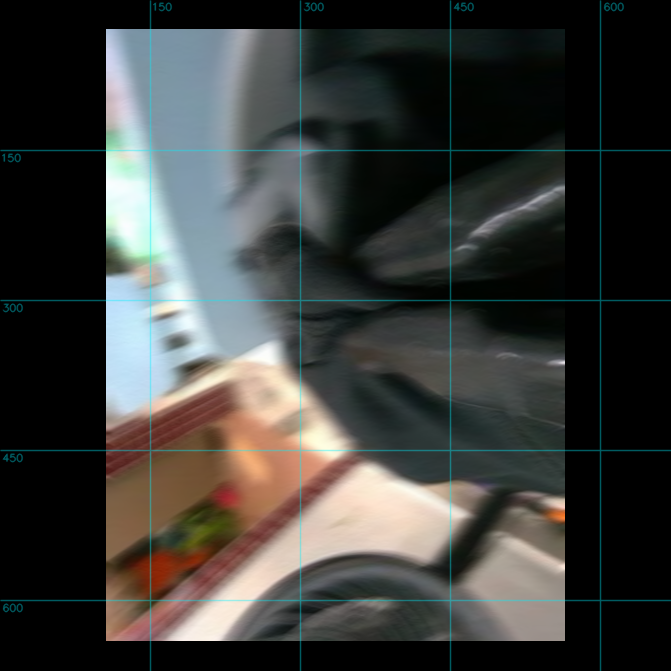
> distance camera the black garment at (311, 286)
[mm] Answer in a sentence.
The picture puts the black garment at (311, 286) at a depth of 80 millimetres.
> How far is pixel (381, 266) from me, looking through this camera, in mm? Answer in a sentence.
From the viewpoint of this photo, pixel (381, 266) is 72 millimetres away.
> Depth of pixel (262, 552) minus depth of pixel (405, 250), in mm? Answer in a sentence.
Subtracting the depth of pixel (405, 250) from that of pixel (262, 552) gives 864 millimetres.
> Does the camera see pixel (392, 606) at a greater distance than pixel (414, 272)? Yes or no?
yes
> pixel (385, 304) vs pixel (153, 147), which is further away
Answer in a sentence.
Of pixel (385, 304) and pixel (153, 147), the more distant from the viewpoint is pixel (153, 147).
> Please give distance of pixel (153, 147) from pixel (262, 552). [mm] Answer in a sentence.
The 3D distance between pixel (153, 147) and pixel (262, 552) comes to 924 millimetres.
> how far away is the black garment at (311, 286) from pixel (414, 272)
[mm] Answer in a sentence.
The actual distance between pixel (414, 272) and the black garment at (311, 286) is close to 23 millimetres.
